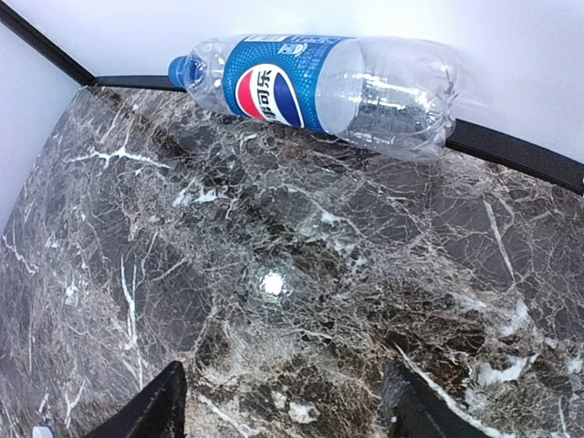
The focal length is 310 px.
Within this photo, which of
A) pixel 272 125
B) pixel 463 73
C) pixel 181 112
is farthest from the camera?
pixel 181 112

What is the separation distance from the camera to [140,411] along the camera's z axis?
62mm

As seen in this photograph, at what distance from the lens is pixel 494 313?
123mm

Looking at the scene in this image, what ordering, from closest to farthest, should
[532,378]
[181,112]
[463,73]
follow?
[532,378] → [463,73] → [181,112]

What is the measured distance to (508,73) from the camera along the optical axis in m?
0.124

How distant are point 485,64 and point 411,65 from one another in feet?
0.158

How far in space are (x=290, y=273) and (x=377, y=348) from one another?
0.064 metres

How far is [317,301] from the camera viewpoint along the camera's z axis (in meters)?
0.164

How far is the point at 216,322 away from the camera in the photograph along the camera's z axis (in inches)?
7.28

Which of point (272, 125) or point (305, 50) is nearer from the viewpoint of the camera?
point (305, 50)

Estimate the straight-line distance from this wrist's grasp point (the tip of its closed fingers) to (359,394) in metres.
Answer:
0.067

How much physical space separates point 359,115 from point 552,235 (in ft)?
0.395

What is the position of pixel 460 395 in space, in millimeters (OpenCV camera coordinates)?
(84, 83, 116)

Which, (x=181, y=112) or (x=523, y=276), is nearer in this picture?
(x=523, y=276)

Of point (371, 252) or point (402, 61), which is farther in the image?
point (371, 252)

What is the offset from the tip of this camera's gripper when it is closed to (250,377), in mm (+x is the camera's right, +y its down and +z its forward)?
(-19, 38, 69)

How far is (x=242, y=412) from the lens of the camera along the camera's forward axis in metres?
0.156

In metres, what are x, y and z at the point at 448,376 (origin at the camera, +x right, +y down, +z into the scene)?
(0.079, 0.074, 0.122)

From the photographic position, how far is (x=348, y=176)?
183 millimetres

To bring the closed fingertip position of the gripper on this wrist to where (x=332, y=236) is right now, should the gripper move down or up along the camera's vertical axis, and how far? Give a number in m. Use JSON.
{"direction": "up", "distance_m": 0.042}

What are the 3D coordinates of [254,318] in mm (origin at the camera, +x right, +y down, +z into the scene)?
(-17, 58, 176)

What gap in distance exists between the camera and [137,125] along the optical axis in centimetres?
31.7

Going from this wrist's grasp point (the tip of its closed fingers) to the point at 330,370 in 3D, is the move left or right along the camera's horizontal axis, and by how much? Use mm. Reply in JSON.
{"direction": "right", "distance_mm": 24}

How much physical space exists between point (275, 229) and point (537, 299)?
0.504 ft

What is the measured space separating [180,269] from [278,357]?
0.315 feet

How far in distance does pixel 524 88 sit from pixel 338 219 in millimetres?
133

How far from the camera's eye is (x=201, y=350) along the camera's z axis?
0.183m
